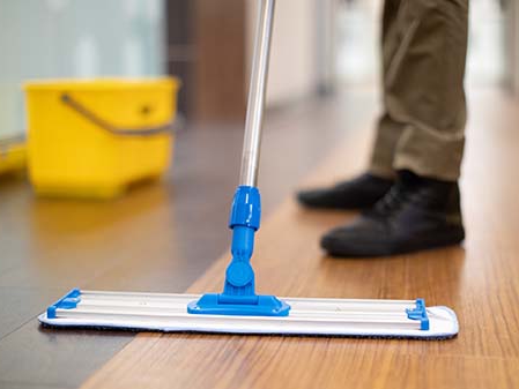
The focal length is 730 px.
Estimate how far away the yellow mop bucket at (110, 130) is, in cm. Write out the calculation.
Opposite edges: (26, 137), (174, 137)
Actual size ≈ 34.9 cm
Size in pixels = 174 − 26 = 148 px
Depth = focal length × actual size / size in pixels = 730 × 34.9 / 148 = 172.1 cm
